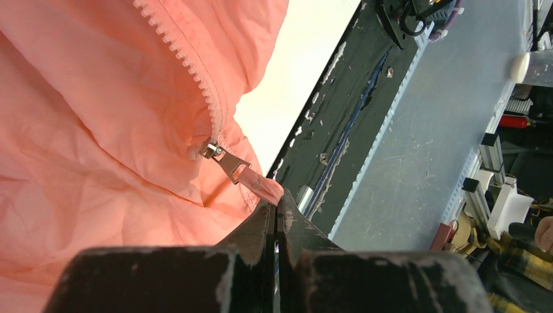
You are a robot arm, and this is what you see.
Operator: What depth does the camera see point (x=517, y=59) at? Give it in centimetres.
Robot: 63.4 cm
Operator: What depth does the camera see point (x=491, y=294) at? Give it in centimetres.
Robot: 73.5 cm
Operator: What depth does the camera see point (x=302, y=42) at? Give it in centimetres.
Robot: 23.0 cm
